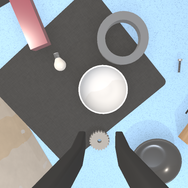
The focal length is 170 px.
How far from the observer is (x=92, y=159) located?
43.2 cm

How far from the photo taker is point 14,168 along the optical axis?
752mm

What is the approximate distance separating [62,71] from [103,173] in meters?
0.28

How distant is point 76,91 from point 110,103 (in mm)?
85

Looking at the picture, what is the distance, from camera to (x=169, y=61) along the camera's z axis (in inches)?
15.41

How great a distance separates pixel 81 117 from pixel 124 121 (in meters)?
0.11

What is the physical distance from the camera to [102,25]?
359 mm

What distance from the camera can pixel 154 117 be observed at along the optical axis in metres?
0.41

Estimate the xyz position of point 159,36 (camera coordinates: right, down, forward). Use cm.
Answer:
(15.0, -13.1, 38.4)

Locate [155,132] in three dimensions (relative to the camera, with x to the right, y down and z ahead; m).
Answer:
(0.152, 0.094, 0.417)

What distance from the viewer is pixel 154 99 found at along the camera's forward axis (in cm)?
40.5

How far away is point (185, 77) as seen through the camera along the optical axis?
396mm

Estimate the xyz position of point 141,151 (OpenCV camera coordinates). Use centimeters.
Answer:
(11.7, 14.2, 42.0)

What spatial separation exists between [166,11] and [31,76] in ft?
1.12

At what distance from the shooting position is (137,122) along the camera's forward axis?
1.360 ft

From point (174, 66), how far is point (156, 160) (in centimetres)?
23.4

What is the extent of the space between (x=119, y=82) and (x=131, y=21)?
131 mm

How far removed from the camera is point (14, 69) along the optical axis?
0.40 meters
